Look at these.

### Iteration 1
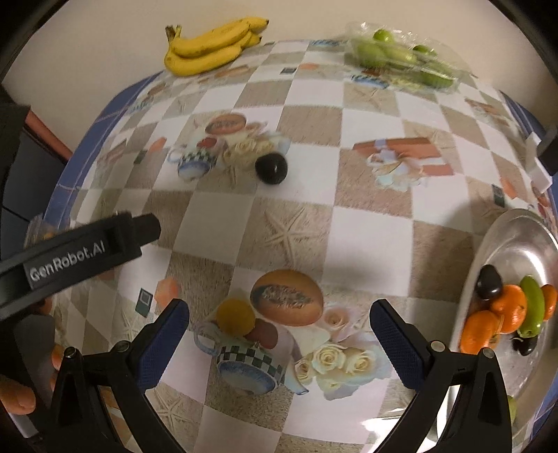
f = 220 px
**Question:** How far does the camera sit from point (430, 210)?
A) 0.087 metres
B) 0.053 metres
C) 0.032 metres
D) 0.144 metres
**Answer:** D)


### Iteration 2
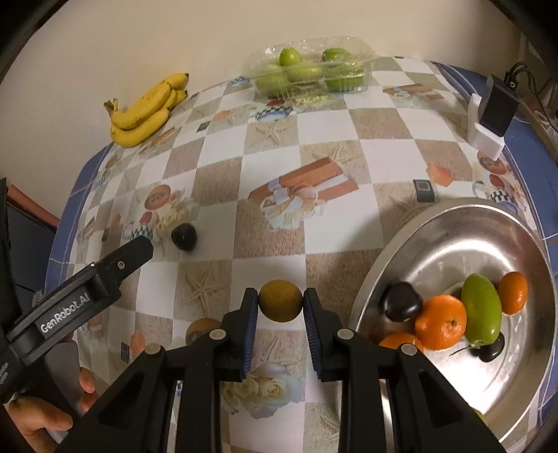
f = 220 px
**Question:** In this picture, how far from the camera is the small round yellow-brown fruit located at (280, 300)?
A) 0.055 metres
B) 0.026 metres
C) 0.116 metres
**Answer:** C)

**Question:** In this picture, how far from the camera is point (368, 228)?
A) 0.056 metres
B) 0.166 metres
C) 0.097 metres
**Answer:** B)

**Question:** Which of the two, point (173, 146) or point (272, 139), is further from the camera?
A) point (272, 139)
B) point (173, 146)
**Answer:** B)


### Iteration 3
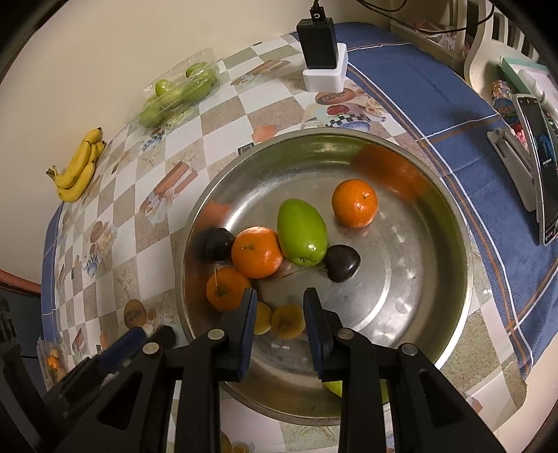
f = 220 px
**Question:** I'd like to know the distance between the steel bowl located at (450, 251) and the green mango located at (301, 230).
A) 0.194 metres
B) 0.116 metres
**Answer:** B)

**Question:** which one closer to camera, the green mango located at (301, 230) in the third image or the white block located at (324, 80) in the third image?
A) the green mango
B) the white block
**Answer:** A)


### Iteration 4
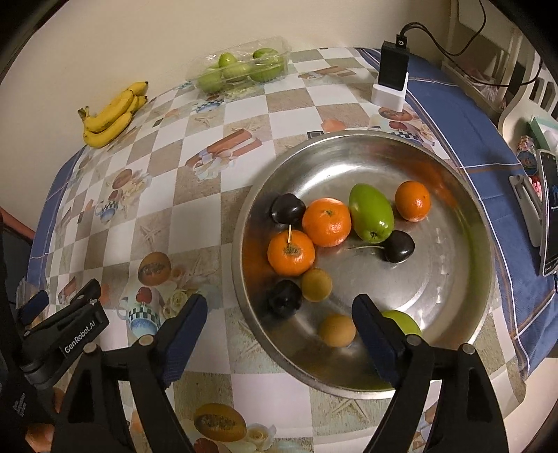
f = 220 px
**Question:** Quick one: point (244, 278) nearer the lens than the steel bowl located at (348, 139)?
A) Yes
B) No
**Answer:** A)

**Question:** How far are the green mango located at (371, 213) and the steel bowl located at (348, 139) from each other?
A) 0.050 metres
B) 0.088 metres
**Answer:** B)


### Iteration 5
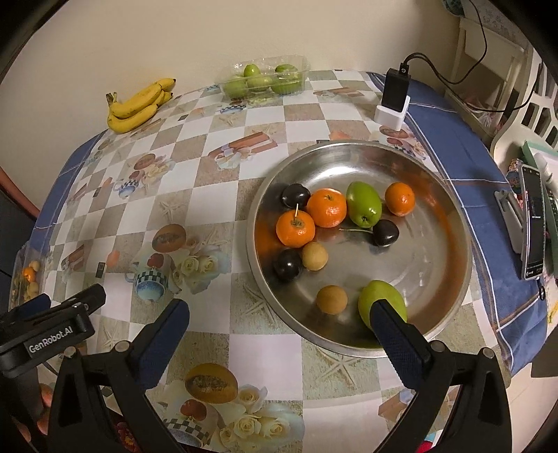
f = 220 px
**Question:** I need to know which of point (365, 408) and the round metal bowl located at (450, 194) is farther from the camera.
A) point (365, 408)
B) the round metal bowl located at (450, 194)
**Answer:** B)

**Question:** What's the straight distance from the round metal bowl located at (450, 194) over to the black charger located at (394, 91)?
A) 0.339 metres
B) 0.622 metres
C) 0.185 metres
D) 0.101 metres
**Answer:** C)

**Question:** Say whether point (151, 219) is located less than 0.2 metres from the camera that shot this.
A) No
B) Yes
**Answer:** A)

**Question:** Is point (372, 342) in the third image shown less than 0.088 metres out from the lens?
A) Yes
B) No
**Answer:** B)


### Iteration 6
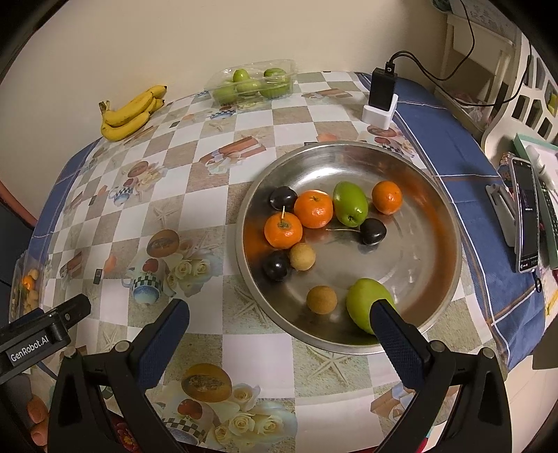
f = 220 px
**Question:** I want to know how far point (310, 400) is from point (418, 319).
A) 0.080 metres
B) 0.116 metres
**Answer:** B)

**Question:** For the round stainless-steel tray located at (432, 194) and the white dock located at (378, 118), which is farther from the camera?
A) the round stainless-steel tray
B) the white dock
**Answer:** B)

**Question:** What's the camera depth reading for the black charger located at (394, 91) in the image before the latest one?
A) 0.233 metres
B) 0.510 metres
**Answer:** A)

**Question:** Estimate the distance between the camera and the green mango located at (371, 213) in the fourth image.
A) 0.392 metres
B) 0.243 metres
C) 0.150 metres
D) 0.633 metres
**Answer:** C)

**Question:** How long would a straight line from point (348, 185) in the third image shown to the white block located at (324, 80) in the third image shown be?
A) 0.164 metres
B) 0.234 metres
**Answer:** A)

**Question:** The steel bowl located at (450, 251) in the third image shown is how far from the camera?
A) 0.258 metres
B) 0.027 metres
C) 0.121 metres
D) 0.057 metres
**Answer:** C)

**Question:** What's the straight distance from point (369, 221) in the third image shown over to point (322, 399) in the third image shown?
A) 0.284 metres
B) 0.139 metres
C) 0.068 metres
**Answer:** B)

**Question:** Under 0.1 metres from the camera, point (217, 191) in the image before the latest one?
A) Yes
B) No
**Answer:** B)

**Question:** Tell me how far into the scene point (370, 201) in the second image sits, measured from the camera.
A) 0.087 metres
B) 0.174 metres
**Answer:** B)

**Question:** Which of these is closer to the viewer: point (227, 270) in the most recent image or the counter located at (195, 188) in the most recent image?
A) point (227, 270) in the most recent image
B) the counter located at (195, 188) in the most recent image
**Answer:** A)

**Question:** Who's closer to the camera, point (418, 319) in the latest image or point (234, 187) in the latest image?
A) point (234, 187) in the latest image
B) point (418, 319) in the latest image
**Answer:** B)

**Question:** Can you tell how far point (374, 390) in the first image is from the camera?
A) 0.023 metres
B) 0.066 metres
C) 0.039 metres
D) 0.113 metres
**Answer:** D)

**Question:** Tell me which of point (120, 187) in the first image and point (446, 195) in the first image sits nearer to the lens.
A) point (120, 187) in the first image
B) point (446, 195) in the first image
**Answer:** B)

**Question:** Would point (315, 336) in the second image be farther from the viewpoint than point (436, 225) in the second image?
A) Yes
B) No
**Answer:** B)

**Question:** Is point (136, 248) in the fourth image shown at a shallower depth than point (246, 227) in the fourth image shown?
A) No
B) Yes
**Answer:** A)

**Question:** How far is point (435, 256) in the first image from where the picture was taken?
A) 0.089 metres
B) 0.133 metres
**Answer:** B)

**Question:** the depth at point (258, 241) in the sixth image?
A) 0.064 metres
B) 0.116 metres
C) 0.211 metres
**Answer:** C)

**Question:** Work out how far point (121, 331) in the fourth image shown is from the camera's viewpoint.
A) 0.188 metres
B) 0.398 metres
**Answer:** A)

